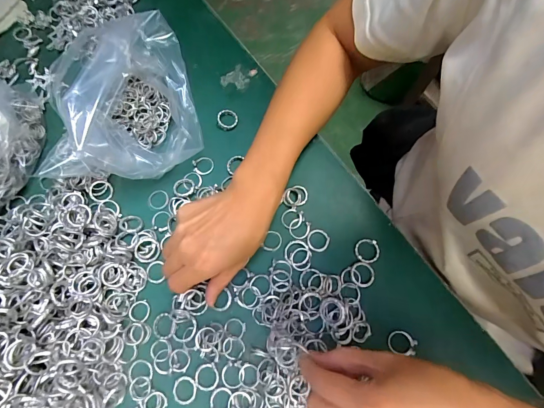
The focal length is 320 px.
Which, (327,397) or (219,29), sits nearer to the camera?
(327,397)

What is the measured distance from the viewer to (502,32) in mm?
198

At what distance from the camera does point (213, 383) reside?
0.307 metres

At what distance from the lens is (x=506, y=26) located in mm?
195

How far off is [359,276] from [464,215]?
121 millimetres

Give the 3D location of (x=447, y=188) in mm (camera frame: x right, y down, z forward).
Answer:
(133, -13, 256)

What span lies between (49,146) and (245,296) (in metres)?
0.294

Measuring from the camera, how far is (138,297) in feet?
1.060

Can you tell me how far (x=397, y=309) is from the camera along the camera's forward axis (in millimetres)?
326

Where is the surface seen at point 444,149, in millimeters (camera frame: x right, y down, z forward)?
(131, -42, 252)

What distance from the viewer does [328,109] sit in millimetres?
333

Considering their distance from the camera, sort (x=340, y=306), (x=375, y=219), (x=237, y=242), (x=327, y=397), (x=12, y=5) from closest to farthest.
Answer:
(x=327, y=397)
(x=237, y=242)
(x=340, y=306)
(x=375, y=219)
(x=12, y=5)

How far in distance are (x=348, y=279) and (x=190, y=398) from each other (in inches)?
7.30

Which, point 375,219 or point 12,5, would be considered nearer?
point 375,219

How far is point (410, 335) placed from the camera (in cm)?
31.9

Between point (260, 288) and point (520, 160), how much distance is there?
0.235 metres

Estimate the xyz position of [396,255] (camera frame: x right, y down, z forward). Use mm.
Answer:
(124, 51, 335)

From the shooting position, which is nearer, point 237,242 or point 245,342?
point 237,242

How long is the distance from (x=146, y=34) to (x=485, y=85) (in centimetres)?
30.2

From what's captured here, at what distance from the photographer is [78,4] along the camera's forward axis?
1.352 feet

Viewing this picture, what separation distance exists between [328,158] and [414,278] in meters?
0.149

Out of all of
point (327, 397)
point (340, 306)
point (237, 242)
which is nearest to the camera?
point (327, 397)

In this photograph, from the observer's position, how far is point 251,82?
0.390 m
